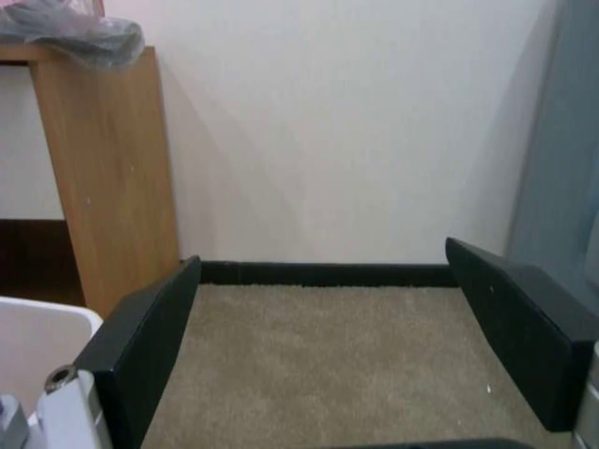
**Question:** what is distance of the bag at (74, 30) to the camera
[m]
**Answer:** 0.372 m.

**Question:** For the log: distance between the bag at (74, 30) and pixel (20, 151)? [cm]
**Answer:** 13.8 cm.

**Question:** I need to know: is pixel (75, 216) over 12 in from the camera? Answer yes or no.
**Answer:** Yes.

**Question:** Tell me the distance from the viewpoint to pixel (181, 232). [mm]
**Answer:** 804 mm.

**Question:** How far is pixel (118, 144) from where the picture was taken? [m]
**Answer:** 0.515 m.

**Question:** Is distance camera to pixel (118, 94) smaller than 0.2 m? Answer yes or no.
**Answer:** No.

